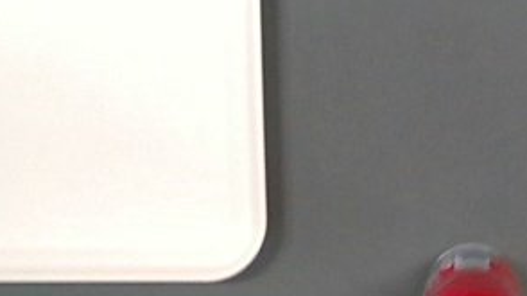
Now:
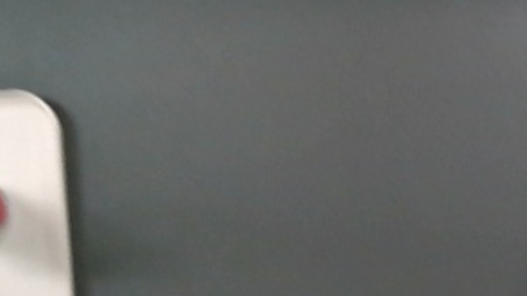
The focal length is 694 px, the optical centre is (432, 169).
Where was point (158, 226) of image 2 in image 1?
[398, 17]
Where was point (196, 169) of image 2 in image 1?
out of view
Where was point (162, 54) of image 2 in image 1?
out of view
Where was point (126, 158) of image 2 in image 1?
out of view
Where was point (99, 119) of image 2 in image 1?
out of view
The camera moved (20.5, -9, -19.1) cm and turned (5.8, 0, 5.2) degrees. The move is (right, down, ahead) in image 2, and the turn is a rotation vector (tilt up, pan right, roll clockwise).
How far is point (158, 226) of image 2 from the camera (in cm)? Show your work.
Same point in image 1: (398, 17)
Lens distortion: small
Corrected for the turn = (398, 17) rotated by (-5.8, 0, -5.2) degrees = (388, 93)
Parallax in x = 388 − 158 = 230 px
Pixels from centre = 388 − 432 = -44 px
Depth = (focal length × move right − pixels from centre × move ahead) ÷ parallax = (694 × 20.5 − (-44) × (-19.1)) ÷ 230 = (14227 − 840.4) ÷ 230 = 13386.6 ÷ 230 = 58.2 cm
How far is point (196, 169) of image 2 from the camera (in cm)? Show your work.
Same point in image 1: out of view, so can't triangulate
Estimated depth ≈ 57.6 cm
